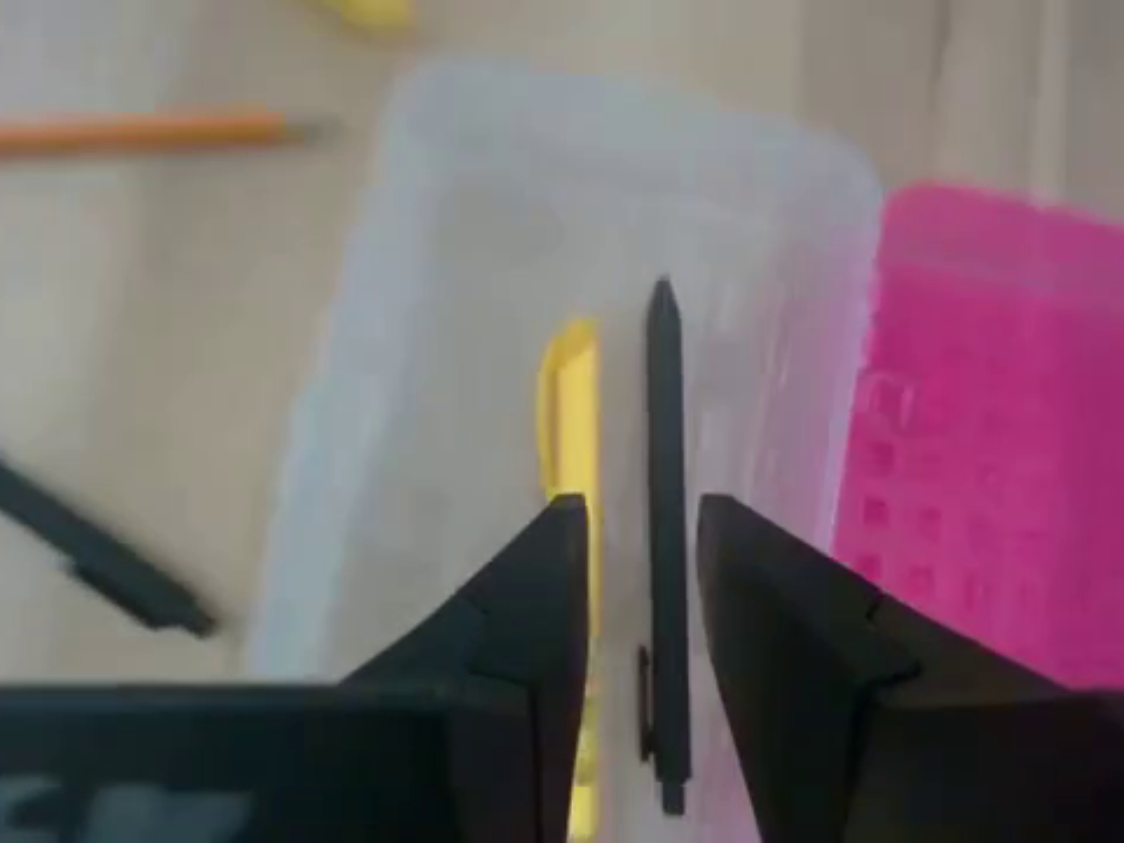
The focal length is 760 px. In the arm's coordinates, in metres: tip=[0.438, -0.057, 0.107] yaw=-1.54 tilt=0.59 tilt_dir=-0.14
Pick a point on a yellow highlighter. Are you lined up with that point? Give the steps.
Yellow highlighter: pixel (570, 364)
Where the gripper would land: (561, 569)
Gap right in the image ≈ 0.001 m
Gap up in the image ≈ 0.058 m
Image right, in the arm's axes = (cos(yaw), sin(yaw)) = (cos(-1.54), sin(-1.54)) = (0.031, -1.000)
Image up, in the arm's axes = (-sin(yaw), cos(yaw)) = (1.000, 0.031)
Move = gap right × image right + gap up × image up = 0.001 × (0.031, -1.000) + 0.058 × (1.000, 0.031) = (0.058, 0.001) m
Goal = tip + move = (0.438, -0.057) + (0.058, 0.001) = (0.496, -0.056) m
Distance to move = √(0.058² + 0.001²) = 0.058 m
Lined up (within 0.02 m)? 0.058 ≥ 0.02, so no
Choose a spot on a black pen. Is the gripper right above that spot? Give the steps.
Black pen: pixel (111, 570)
Where the gripper would land: (561, 569)
Gap right in the image ≈ -0.118 m
Gap up in the image ≈ -0.001 m
Image right, in the arm's axes = (cos(yaw), sin(yaw)) = (cos(-1.54), sin(-1.54)) = (0.031, -1.000)
Image up, in the arm's axes = (-sin(yaw), cos(yaw)) = (1.000, 0.031)
Move = gap right × image right + gap up × image up = -0.118 × (0.031, -1.000) + (-0.001) × (1.000, 0.031) = (-0.005, 0.118) m
Goal = tip + move = (0.438, -0.057) + (-0.005, 0.118) = (0.433, 0.061) m
Distance to move = √((-0.005)² + 0.118²) = 0.118 m
Lined up (within 0.02 m)? 0.118 ≥ 0.02, so no
